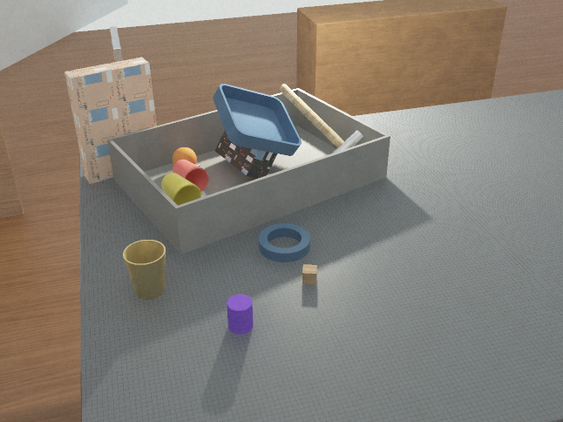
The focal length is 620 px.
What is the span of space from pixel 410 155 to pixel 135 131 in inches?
29.72

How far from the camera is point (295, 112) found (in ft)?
6.155

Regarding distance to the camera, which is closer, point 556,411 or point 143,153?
point 556,411

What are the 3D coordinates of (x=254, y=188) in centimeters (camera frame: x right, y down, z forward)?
(-6.0, -5.0, 139.3)

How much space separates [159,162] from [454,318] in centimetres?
88.9

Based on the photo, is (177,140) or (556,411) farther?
(177,140)

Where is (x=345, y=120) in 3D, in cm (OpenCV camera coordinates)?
(17.5, -24.7, 169.5)

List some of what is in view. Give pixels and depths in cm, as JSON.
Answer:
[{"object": "tray", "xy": [256, 120], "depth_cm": 160.2}, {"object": "cylinder", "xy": [240, 314], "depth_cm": 112.2}, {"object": "cup", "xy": [194, 176], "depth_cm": 160.0}, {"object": "cube", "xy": [309, 274], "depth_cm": 125.7}]

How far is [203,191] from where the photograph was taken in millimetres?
1577

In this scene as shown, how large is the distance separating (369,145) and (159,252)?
1.997 feet

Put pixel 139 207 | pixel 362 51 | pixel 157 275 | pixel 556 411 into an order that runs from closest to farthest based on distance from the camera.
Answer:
pixel 556 411, pixel 157 275, pixel 139 207, pixel 362 51

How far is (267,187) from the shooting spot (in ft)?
4.631

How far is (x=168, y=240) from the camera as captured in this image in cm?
139.9

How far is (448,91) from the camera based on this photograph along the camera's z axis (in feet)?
9.117

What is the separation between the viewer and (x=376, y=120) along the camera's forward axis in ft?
6.359

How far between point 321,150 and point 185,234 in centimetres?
57.9

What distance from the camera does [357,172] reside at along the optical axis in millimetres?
1565

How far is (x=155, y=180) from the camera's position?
1.623m
